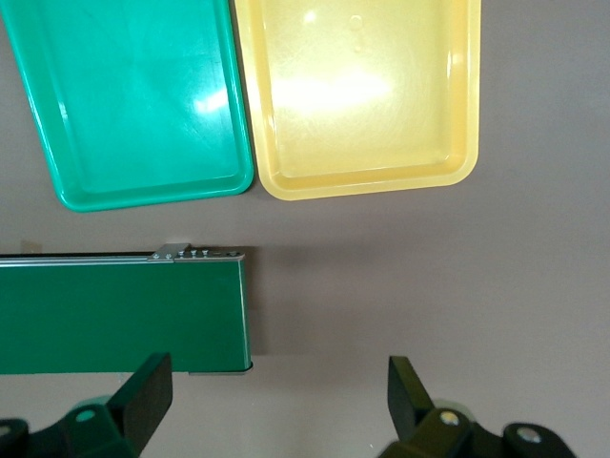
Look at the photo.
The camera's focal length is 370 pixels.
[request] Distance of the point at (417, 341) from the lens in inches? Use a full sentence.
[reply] Measured from the camera, the point at (417, 341) is 21.2 inches away.
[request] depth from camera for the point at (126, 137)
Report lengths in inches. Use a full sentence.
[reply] In this image, the depth of the point at (126, 137) is roughly 18.3 inches.
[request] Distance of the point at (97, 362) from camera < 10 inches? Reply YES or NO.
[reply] NO
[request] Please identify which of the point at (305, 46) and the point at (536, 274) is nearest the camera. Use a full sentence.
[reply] Comparing the point at (305, 46) and the point at (536, 274), the smaller distance from the camera belongs to the point at (305, 46).
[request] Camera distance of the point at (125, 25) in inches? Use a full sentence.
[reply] The estimated depth of the point at (125, 25) from the camera is 17.0 inches.
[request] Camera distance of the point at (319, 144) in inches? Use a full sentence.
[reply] The point at (319, 144) sits 18.3 inches from the camera.
